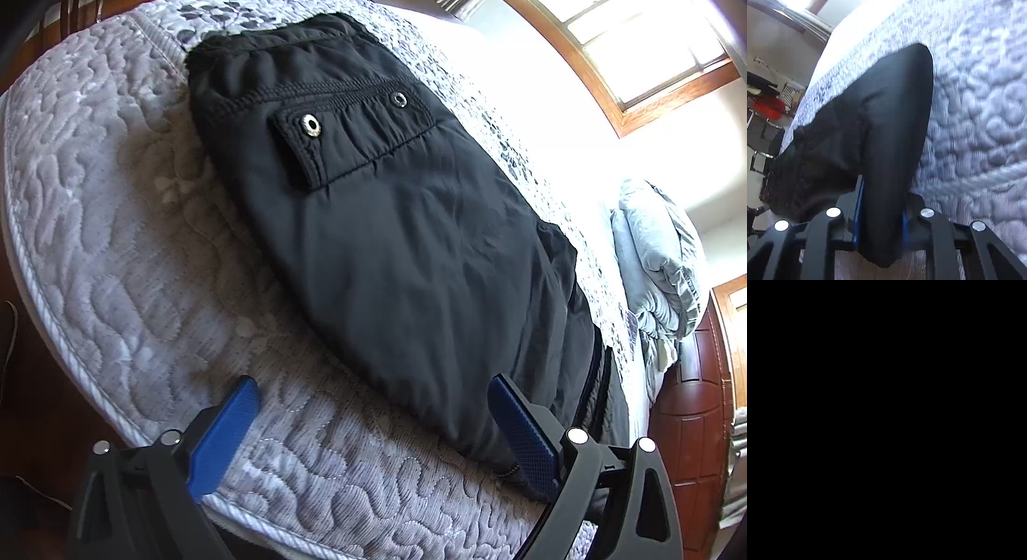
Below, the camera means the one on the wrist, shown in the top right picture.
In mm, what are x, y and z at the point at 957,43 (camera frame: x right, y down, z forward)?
(89, -121, 176)

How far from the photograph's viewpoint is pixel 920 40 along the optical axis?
0.253 metres

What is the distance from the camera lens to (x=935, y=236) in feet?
0.200

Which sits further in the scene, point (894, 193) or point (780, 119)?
point (780, 119)

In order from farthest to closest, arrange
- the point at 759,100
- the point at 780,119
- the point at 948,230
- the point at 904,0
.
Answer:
the point at 780,119, the point at 759,100, the point at 904,0, the point at 948,230

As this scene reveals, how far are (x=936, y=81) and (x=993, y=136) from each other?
98 millimetres

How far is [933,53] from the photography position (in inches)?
8.11

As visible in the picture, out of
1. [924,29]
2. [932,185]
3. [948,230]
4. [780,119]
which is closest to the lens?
[948,230]

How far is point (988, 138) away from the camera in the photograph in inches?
4.88

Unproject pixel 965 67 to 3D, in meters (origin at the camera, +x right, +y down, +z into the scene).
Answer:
(0.084, -0.077, 0.156)

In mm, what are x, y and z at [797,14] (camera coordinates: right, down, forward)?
(-1103, -1574, 1491)

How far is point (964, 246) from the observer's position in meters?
0.062

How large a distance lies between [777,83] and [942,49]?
2784 millimetres

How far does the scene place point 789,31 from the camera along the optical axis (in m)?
1.779

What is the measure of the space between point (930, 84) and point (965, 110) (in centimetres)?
4.1

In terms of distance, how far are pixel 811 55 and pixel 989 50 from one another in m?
2.683

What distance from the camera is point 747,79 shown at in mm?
1519

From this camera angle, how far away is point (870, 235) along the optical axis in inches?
3.55

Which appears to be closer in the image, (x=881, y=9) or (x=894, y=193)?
(x=894, y=193)

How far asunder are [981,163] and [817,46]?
8.653 ft

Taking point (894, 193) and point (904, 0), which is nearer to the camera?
point (894, 193)

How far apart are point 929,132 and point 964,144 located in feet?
0.143

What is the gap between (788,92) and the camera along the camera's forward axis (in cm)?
223.2
